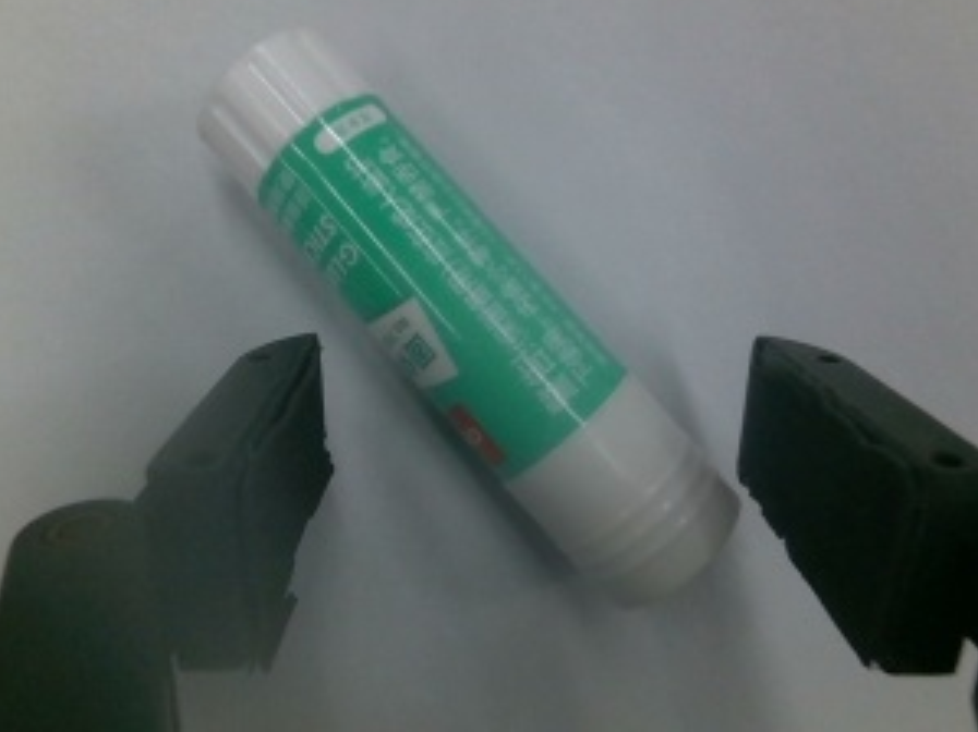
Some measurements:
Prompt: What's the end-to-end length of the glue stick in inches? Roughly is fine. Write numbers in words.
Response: Four inches.

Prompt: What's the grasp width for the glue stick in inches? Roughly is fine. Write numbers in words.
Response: One inch.

